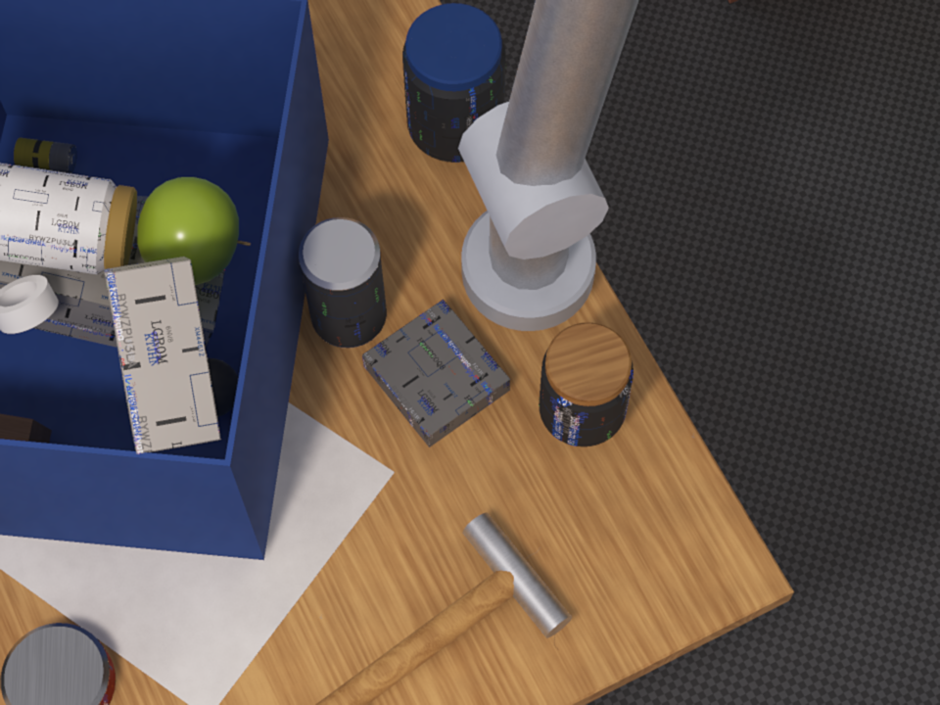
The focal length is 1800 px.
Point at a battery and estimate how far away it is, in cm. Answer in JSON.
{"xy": [45, 155], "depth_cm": 160.2}
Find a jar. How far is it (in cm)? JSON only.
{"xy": [65, 219], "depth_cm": 135.7}
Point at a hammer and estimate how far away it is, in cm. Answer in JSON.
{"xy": [461, 615], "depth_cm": 143.1}
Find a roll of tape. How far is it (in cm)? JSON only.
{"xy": [25, 304], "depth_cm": 135.6}
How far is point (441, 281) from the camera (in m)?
1.581
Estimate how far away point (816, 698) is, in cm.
208.2
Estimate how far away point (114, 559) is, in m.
1.478
